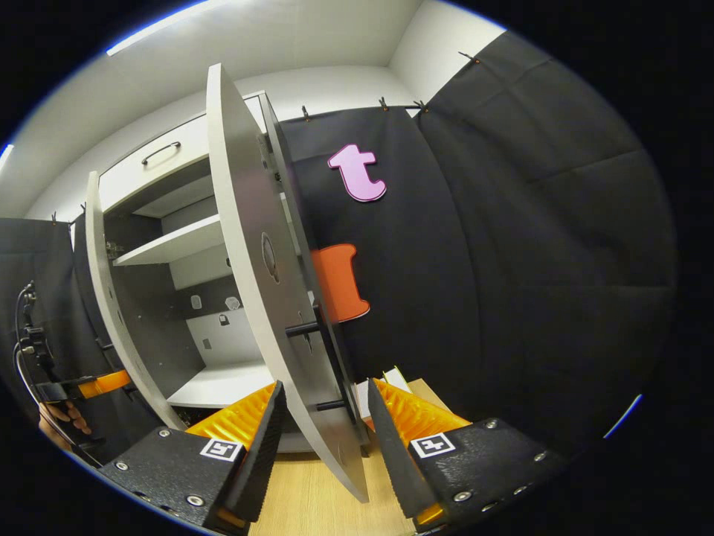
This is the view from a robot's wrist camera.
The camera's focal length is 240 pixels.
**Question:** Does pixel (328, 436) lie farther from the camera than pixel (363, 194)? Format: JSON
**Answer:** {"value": false}

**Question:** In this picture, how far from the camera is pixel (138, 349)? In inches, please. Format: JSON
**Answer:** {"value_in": 15.1}

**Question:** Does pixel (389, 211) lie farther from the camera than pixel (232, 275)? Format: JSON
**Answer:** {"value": true}

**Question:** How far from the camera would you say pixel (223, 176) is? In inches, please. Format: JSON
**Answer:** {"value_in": 5.7}

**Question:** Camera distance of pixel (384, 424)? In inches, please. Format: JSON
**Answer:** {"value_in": 3.6}

